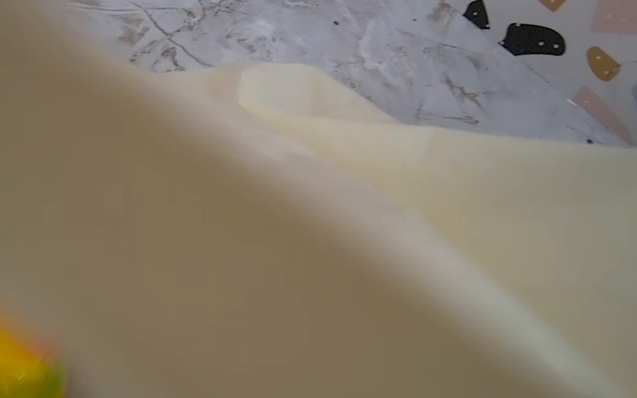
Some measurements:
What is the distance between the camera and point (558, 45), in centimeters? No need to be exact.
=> roughly 41 centimeters
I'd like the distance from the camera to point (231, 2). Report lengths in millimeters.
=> roughly 323 millimeters
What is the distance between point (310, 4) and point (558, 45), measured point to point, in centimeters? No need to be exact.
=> roughly 21 centimeters
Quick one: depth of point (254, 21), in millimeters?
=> roughly 318 millimeters
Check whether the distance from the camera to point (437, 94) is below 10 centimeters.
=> no
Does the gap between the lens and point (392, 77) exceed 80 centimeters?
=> no
